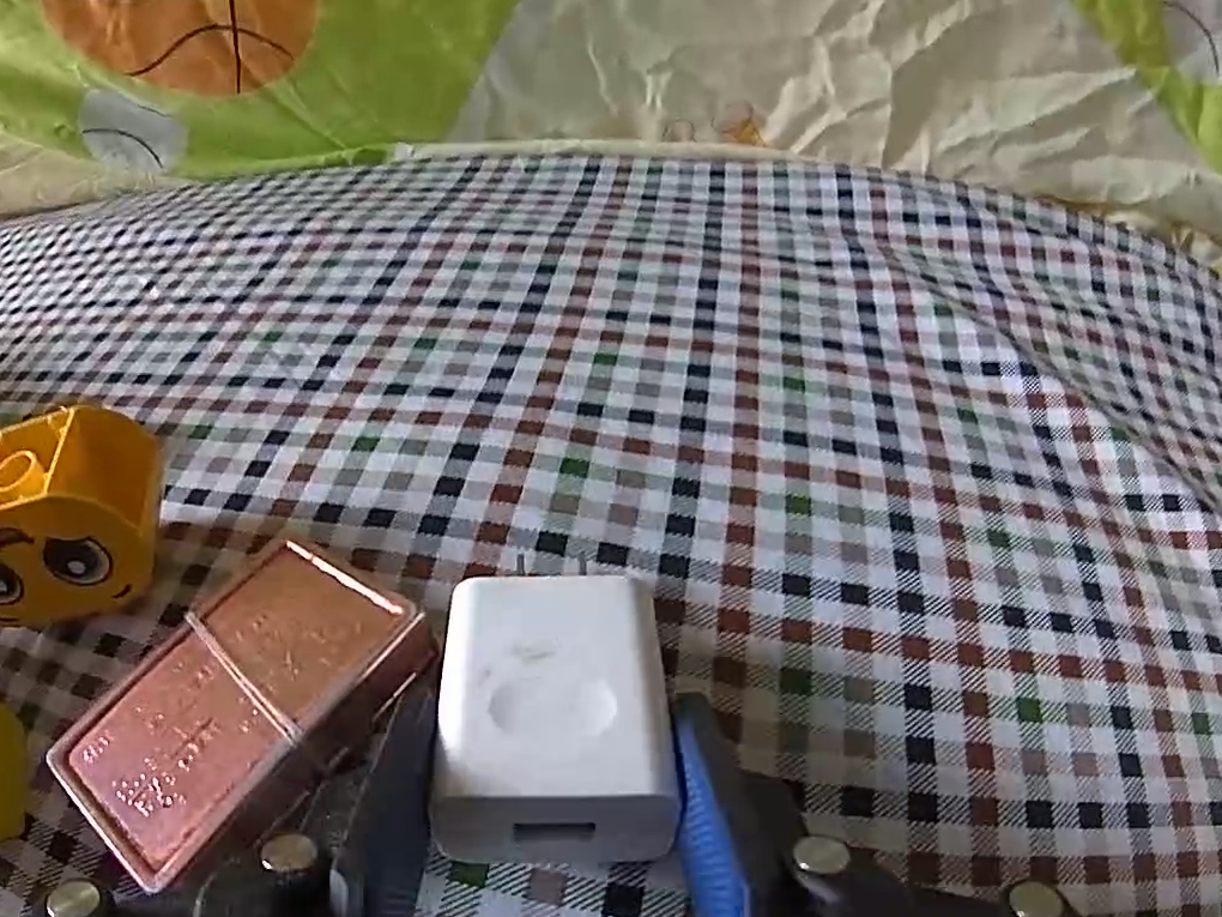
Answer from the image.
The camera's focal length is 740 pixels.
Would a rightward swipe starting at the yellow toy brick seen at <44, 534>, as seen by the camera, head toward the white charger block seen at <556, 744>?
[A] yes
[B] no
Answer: A
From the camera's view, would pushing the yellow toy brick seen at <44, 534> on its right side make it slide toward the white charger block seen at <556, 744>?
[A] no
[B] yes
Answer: A
